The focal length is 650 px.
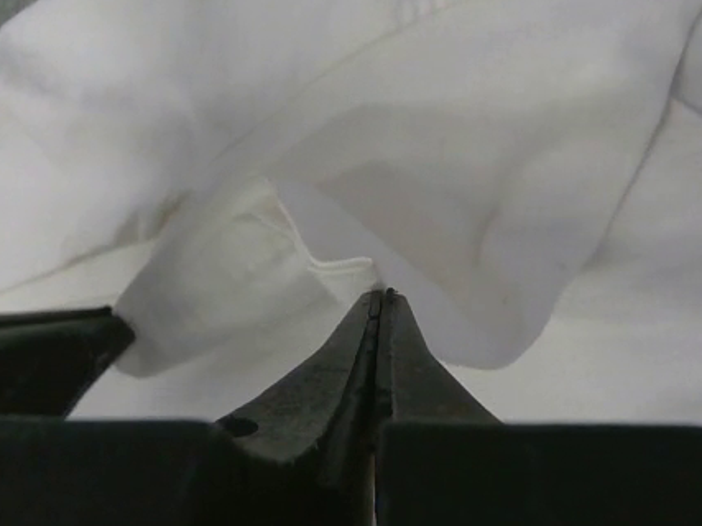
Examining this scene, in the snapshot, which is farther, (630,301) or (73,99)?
(73,99)

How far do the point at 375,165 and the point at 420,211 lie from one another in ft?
0.078

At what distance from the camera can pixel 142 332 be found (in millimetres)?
256

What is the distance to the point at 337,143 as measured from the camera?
0.776 feet

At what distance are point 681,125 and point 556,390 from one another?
96 millimetres

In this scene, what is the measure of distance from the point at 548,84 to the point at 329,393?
14.7 cm

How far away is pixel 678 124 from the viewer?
0.597ft

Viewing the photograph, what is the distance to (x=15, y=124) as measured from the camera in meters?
0.335

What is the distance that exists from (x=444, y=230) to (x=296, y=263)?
5.2 cm

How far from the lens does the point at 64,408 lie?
243 mm

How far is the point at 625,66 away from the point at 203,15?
0.167 m

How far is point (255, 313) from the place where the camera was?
9.50 inches

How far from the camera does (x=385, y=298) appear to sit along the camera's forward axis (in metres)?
0.144

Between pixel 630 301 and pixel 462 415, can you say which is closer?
pixel 462 415

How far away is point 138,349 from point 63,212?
109 mm

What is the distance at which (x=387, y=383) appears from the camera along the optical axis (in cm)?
9.4

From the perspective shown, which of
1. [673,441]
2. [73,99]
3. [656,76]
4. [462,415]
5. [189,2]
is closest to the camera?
[673,441]

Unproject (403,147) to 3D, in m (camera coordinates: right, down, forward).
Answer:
(0.019, -0.041, 0.226)

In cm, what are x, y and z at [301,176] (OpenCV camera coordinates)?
(-1.8, -3.2, 24.0)

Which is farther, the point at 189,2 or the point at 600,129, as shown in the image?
the point at 189,2

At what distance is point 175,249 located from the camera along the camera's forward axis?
0.785ft

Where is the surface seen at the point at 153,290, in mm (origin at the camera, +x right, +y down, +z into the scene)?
(-73, 10, 247)

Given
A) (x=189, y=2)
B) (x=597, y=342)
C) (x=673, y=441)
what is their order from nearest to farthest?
(x=673, y=441)
(x=597, y=342)
(x=189, y=2)
